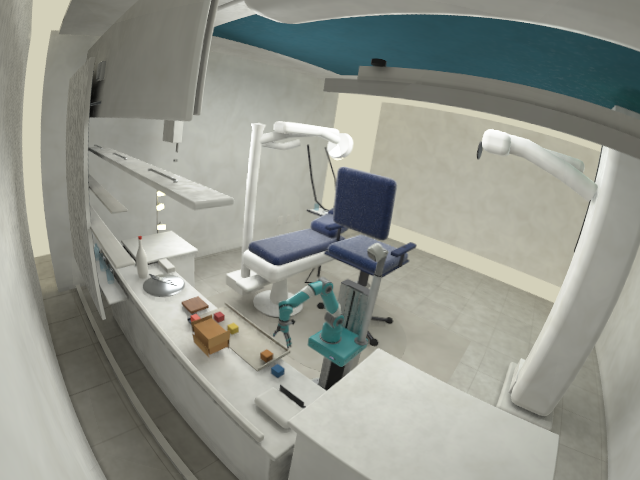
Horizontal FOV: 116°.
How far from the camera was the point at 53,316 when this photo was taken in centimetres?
271.3

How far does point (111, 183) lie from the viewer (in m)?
3.39

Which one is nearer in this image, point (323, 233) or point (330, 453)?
point (330, 453)

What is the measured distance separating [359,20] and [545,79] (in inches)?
70.61

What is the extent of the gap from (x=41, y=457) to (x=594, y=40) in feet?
9.36

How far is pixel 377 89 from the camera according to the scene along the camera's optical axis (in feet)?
1.81

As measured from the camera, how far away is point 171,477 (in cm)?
158.4

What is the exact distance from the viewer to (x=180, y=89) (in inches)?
32.45

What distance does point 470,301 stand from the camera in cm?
478.1

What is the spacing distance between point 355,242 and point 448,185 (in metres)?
4.83

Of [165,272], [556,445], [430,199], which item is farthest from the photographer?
[430,199]

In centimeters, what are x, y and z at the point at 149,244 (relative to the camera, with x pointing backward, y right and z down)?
(-304.0, -181.9, 4.8)

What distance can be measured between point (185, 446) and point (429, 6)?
8.824ft

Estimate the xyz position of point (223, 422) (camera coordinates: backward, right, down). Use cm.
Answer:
(-155.7, -55.6, 105.2)

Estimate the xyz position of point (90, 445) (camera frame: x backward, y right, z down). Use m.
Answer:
(-1.569, -1.721, 1.541)

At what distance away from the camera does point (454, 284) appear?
5339mm

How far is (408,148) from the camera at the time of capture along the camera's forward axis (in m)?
7.82

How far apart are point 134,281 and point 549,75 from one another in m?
4.09

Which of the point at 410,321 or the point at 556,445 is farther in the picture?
the point at 410,321

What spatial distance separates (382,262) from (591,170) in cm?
662.9

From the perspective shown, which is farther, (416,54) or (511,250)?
(511,250)

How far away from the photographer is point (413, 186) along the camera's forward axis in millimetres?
7941

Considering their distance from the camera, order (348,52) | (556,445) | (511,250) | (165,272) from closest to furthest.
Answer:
(556,445) → (165,272) → (348,52) → (511,250)
